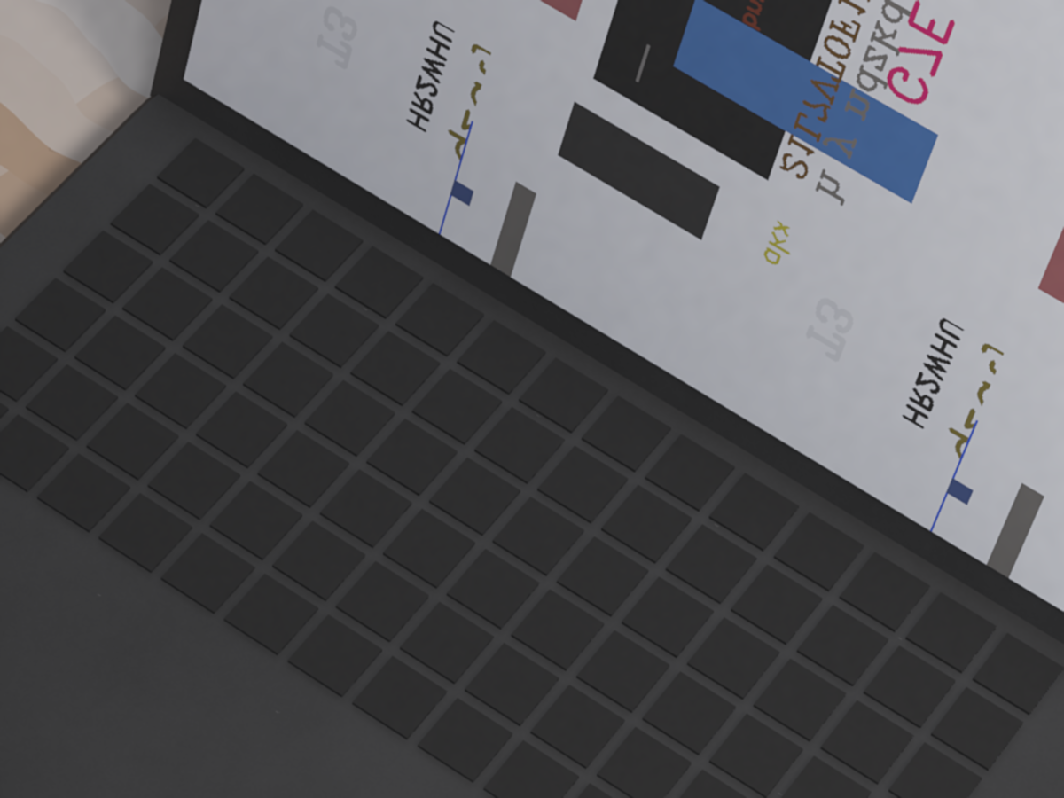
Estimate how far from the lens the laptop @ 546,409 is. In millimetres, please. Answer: 983
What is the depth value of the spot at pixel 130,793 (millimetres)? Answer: 915
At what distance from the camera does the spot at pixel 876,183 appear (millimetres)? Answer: 922
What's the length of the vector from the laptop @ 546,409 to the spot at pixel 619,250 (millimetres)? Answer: 44
